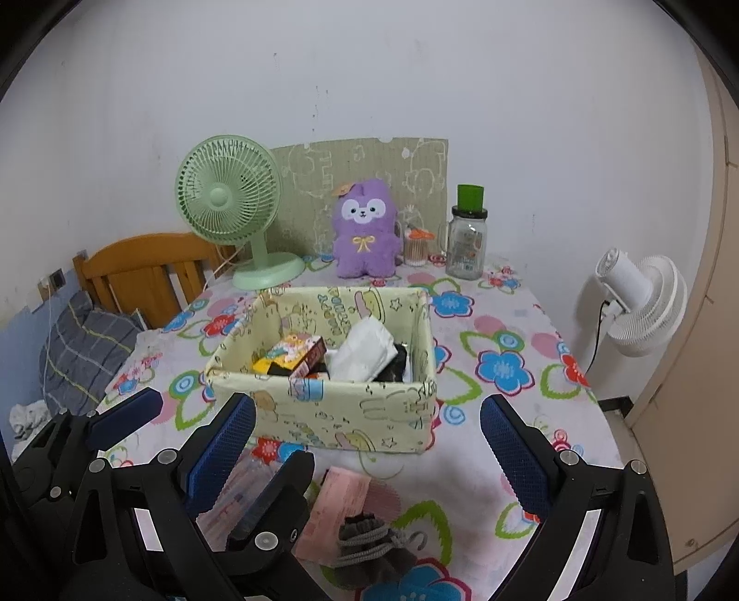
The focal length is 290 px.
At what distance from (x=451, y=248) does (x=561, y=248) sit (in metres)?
0.367

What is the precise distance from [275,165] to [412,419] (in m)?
0.445

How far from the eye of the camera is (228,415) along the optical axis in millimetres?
90

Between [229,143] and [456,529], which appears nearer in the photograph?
[456,529]

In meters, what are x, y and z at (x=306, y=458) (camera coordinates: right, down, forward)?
(-0.024, 0.057, 0.102)

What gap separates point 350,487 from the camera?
0.215 metres

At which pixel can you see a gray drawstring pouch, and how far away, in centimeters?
(374, 550), 14.1 centimeters

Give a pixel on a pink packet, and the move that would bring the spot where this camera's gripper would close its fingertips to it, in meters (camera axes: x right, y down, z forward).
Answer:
[342, 504], offset (-0.022, 0.120, 0.071)

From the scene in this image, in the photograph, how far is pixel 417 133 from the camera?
526 mm

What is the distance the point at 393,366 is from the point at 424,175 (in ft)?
1.592

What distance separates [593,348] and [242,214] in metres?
0.889

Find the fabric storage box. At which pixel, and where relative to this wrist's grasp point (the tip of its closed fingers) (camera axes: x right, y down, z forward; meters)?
(323,407), offset (-0.036, 0.035, 0.084)

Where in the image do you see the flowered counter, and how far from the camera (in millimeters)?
(508,323), 414 millimeters

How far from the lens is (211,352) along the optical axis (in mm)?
392

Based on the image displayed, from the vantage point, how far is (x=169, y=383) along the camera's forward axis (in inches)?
13.12

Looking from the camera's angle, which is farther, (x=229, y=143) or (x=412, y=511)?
(x=229, y=143)

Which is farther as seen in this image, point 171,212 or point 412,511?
point 171,212

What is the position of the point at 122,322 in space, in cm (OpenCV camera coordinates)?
(-88.6, 2.1, 74.8)

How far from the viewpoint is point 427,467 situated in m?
0.234

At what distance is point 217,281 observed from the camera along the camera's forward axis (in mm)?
620

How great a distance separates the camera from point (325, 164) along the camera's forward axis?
1.923 feet
